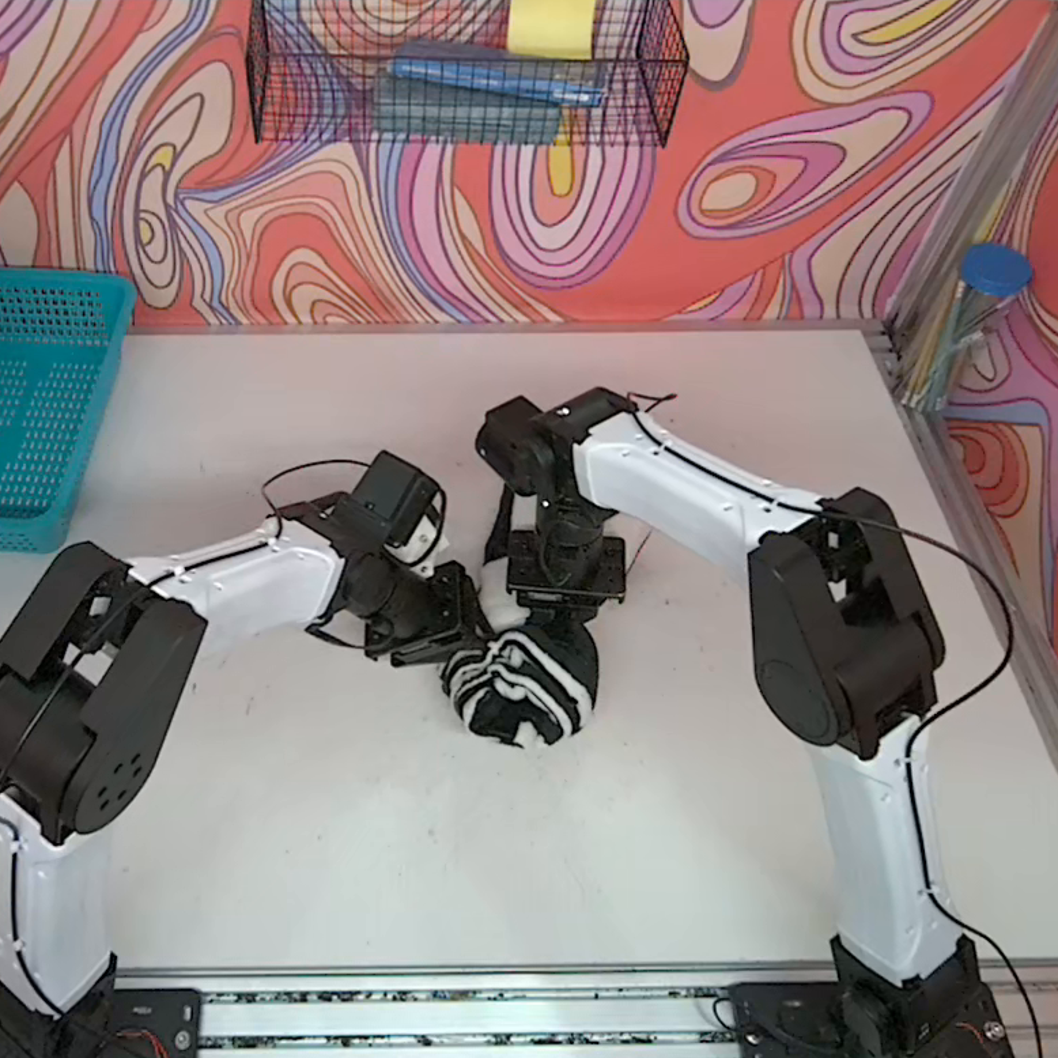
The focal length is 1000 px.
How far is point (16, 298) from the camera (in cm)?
115.8
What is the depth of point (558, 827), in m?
0.864
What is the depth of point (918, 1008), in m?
0.642
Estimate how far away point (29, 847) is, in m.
0.545
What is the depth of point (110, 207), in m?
1.130
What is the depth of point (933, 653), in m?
0.582
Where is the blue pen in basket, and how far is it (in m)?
(463, 75), 0.894 m
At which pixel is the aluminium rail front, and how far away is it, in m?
(501, 1047), 0.759 m
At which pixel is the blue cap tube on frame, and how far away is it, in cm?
(990, 278), 103.7 cm
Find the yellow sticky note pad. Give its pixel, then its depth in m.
(547, 18), 0.909 m
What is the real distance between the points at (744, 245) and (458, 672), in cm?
62.7
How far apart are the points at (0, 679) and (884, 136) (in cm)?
101.3
